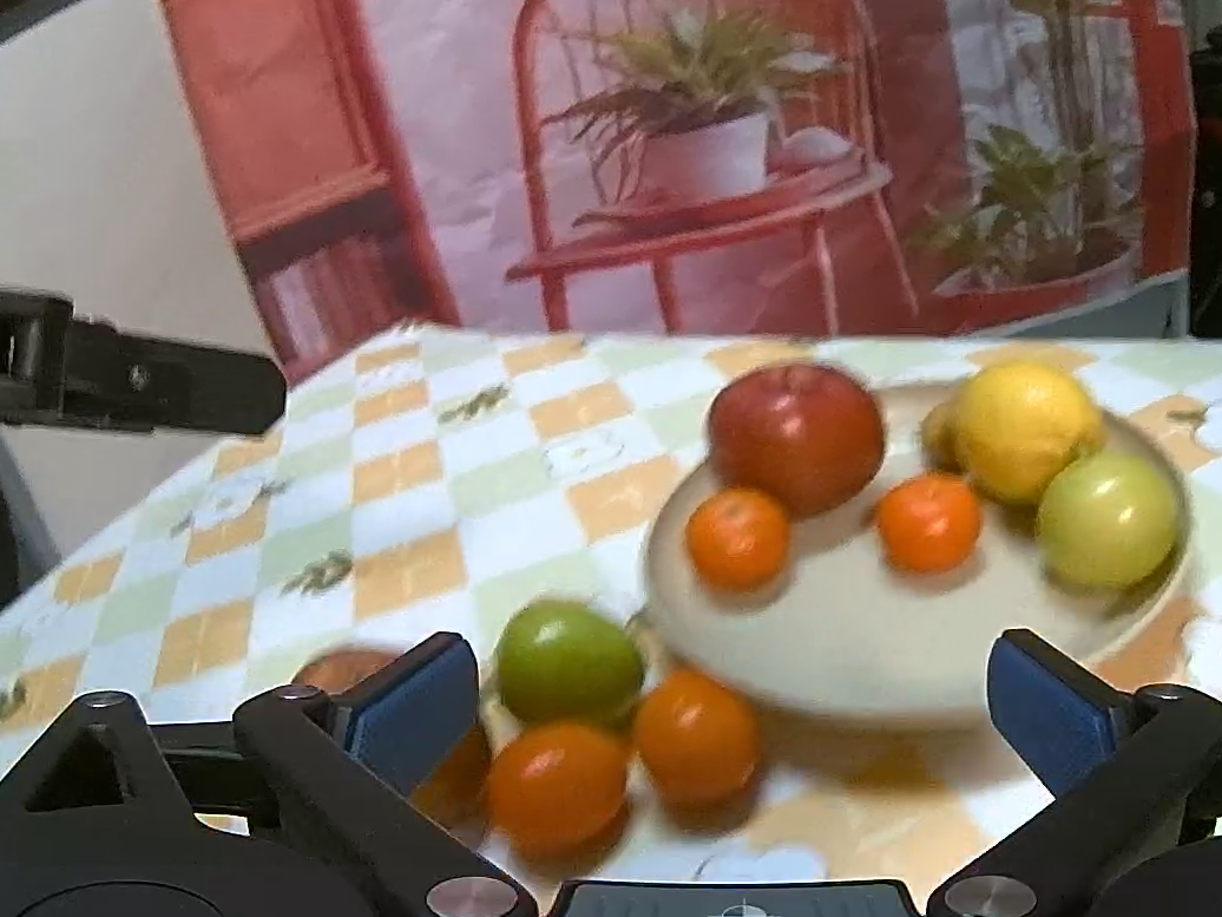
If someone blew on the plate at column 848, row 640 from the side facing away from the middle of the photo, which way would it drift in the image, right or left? left
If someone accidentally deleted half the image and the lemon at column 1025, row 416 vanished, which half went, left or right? right
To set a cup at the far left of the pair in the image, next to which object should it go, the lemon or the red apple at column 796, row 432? the red apple
